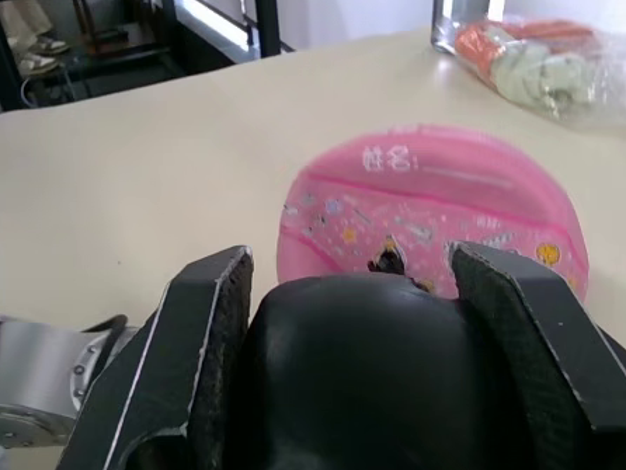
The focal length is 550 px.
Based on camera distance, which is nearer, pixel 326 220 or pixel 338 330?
pixel 338 330

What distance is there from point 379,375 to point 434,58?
0.814 meters

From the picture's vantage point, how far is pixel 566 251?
0.860ft

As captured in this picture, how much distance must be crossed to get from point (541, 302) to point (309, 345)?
0.030 metres

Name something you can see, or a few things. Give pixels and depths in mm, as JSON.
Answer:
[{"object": "black T-handle", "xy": [382, 430], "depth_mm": 64}]

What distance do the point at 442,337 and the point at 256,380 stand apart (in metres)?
0.025

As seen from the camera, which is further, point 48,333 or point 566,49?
point 566,49

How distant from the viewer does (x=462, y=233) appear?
29.9 centimetres

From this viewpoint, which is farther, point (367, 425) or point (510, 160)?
point (510, 160)

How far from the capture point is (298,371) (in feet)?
0.229

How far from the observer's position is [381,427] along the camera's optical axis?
6.4cm

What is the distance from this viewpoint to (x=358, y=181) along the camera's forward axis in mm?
318

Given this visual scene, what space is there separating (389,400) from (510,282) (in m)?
0.024

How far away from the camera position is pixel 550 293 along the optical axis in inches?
2.80

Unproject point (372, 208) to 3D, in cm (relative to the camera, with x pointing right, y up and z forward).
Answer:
(3.4, 1.5, 32.0)

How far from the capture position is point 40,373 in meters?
0.247

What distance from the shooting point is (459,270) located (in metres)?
0.096

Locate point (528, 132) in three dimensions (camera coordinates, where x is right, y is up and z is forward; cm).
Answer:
(24.1, 11.5, 62.2)
